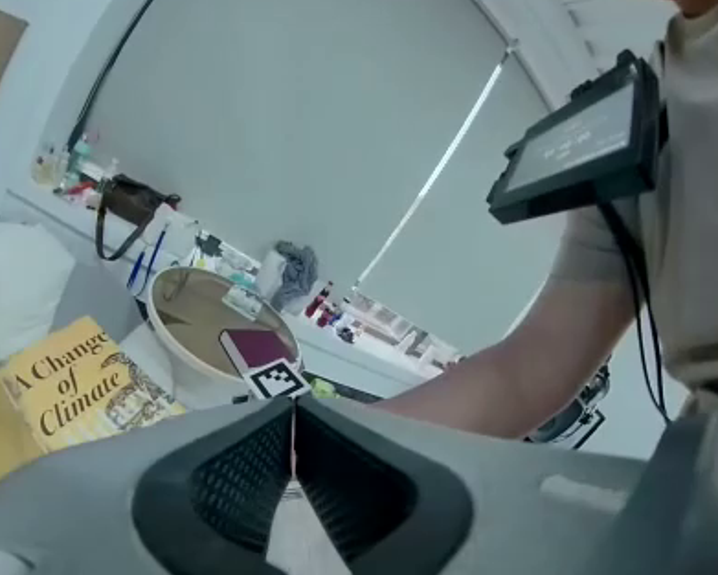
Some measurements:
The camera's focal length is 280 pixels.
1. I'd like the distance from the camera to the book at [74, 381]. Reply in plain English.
It's roughly 25.1 cm from the lens.
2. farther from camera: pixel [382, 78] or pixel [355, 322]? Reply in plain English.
Pixel [355, 322] is further away.
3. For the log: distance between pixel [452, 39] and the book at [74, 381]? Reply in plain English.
The distance is about 182.6 cm.
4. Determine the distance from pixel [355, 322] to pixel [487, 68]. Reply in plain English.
I get 158.4 cm.
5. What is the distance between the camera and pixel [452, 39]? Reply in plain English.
108.4 cm from the camera.
